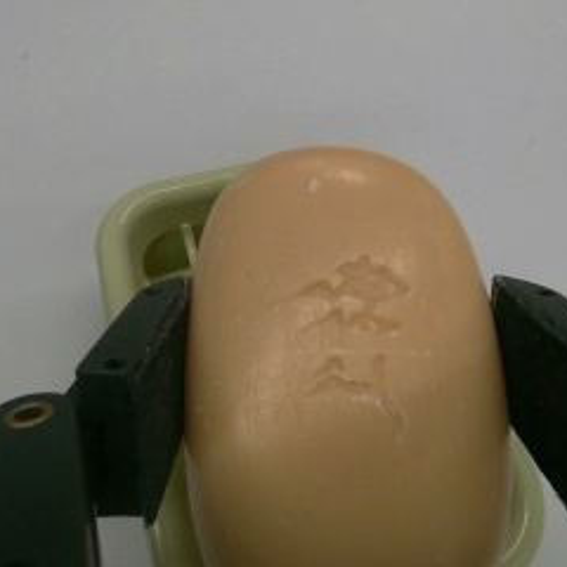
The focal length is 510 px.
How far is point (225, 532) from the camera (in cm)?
7.5
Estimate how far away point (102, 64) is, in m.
0.213
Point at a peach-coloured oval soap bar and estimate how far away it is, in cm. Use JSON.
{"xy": [348, 431], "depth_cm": 7.3}
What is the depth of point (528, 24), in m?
0.240
